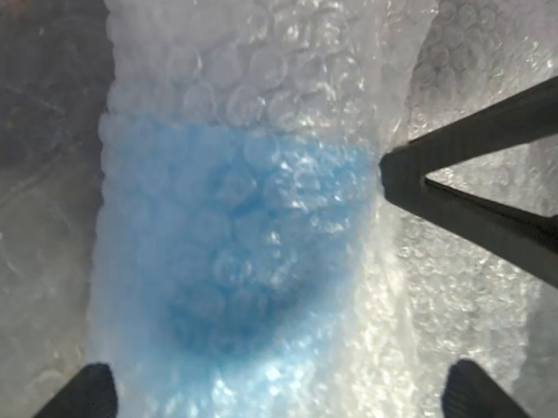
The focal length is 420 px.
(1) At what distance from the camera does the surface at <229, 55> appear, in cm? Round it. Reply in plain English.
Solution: The camera is separated from the surface at <229, 55> by 12cm.
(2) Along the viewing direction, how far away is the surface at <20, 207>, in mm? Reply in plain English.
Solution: The distance between the lens and the surface at <20, 207> is 159mm.
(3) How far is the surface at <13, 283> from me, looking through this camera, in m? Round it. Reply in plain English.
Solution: The camera sees the surface at <13, 283> at a depth of 0.16m.
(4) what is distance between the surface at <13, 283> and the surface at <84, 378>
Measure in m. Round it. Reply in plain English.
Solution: The distance of the surface at <13, 283> from the surface at <84, 378> is about 0.10m.
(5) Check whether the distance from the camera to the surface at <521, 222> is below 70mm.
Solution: No
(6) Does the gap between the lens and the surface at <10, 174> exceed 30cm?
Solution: No
